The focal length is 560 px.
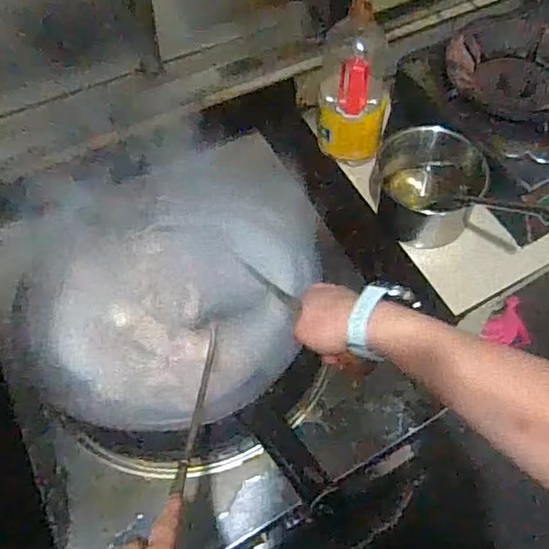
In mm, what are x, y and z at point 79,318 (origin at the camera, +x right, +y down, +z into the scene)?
(-233, 54, 729)

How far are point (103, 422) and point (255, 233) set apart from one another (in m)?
0.288

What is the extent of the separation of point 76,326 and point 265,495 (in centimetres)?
31.4

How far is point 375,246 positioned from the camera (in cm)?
101.3

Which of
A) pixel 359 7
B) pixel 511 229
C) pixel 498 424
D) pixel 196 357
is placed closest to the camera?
pixel 498 424

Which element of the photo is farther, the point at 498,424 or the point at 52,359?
the point at 52,359

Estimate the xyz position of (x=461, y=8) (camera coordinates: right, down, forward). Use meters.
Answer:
(0.379, -0.537, 1.071)

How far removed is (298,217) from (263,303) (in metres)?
0.121

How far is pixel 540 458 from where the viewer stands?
341 mm

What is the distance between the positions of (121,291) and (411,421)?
0.413 m

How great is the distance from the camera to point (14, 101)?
974 millimetres

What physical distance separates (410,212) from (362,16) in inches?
12.23

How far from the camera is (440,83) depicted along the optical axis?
890 mm

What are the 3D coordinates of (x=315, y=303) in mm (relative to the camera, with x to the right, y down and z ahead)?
(37, 25, 464)

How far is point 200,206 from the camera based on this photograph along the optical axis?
76.1 centimetres

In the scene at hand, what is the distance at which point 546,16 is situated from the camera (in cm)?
92.4

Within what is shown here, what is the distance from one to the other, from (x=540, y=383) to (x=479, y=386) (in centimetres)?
4.0

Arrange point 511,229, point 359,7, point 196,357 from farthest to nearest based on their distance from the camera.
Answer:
1. point 511,229
2. point 359,7
3. point 196,357

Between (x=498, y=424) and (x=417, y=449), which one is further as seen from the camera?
(x=417, y=449)

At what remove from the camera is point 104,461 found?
0.745 m

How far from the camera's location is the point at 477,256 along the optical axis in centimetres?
88.9

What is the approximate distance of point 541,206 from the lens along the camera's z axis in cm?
82.9
